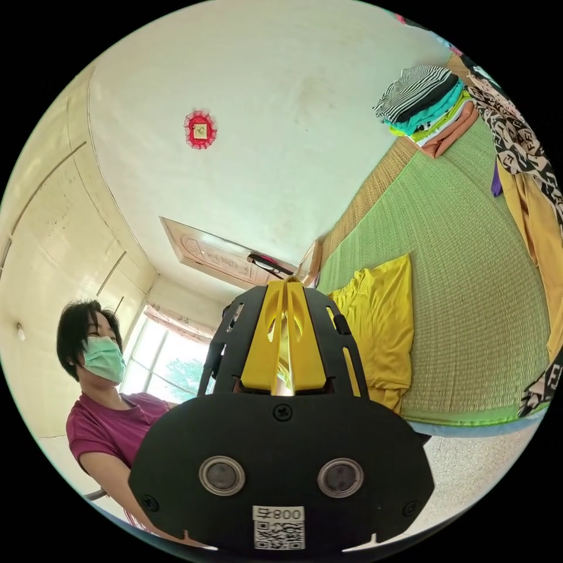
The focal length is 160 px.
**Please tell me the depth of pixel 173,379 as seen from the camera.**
roughly 2704 millimeters

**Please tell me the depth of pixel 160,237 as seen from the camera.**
roughly 1807 millimeters

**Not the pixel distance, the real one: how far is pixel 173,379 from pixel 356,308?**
roughly 3846 millimeters

